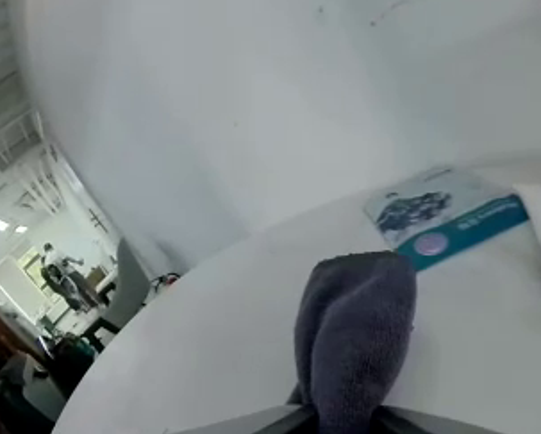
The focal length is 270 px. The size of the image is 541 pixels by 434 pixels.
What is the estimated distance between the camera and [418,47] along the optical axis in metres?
0.228

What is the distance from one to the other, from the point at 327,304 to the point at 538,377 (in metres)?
0.102

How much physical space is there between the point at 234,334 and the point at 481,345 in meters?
0.186

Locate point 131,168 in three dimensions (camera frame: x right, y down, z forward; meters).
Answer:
(-0.534, -0.194, 1.056)

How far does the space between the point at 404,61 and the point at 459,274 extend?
0.226m

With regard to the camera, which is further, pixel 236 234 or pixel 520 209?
pixel 236 234

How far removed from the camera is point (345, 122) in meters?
0.336

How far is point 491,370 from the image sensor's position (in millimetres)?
80

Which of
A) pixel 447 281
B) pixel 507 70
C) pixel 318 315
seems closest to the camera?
pixel 318 315

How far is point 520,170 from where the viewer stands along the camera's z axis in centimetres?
18.3

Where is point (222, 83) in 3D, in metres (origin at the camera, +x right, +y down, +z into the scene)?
(-0.085, -0.222, 0.456)

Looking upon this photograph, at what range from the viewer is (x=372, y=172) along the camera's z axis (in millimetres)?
344

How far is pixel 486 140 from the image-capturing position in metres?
0.220

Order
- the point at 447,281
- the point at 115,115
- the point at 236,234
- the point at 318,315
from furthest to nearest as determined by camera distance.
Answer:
the point at 115,115 → the point at 236,234 → the point at 447,281 → the point at 318,315

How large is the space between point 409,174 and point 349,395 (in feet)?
0.954

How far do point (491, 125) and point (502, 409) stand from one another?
0.258 meters

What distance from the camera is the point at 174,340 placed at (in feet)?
0.886

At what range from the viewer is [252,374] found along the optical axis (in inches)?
6.62

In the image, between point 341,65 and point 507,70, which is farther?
point 341,65

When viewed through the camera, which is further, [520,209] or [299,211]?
[299,211]

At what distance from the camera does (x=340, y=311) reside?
10.3 cm

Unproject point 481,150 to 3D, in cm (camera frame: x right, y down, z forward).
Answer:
(21.0, -8.0, 22.8)
